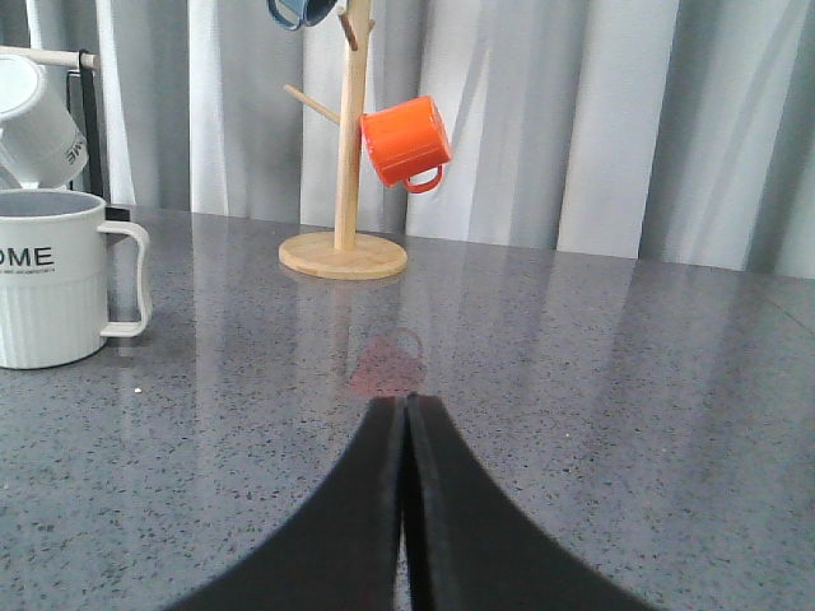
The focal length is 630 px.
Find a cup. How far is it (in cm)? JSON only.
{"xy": [55, 275], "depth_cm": 37.2}
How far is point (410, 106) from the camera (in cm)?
58.4
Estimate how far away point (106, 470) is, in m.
0.307
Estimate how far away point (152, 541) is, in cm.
26.7
